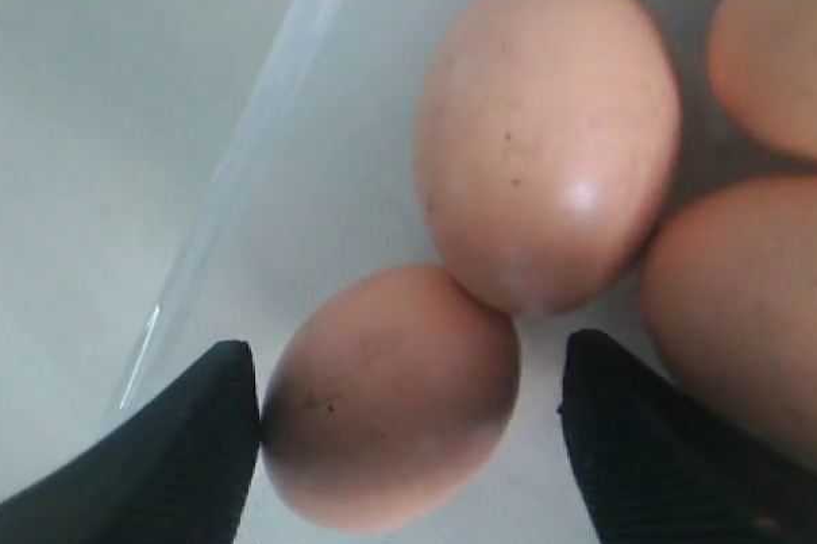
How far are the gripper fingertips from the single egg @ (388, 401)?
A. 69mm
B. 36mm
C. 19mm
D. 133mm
C. 19mm
